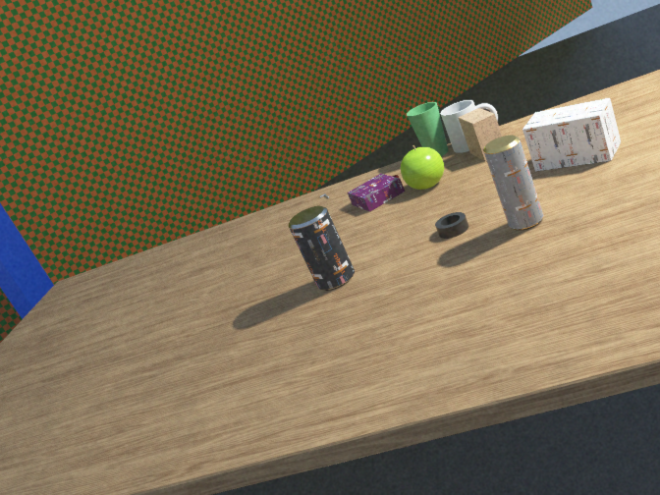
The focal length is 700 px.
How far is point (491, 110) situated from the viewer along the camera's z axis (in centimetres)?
139.9

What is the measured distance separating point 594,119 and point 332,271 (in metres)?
0.475

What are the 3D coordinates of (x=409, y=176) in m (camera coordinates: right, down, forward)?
(0.146, -0.132, 1.297)

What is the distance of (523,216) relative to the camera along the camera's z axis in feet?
3.332

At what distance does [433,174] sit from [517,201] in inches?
11.79

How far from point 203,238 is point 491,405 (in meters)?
1.006

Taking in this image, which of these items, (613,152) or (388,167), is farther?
(388,167)

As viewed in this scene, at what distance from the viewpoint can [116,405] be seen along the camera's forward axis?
3.499 ft

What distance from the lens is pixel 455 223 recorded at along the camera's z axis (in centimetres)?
109.9

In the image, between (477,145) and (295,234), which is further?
(477,145)

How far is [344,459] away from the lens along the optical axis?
786mm

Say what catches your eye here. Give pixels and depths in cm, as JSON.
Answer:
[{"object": "can", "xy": [321, 247], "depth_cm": 107.9}, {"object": "cup", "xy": [428, 127], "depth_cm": 142.0}, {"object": "box", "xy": [573, 136], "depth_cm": 112.6}]

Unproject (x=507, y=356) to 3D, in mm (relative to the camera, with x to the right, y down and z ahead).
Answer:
(200, 122, 788)

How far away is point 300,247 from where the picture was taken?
1.095 meters

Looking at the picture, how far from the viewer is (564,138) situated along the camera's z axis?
44.74 inches

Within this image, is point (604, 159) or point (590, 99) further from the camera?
point (590, 99)

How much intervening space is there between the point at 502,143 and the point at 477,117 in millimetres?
345

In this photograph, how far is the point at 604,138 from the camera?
1101 mm
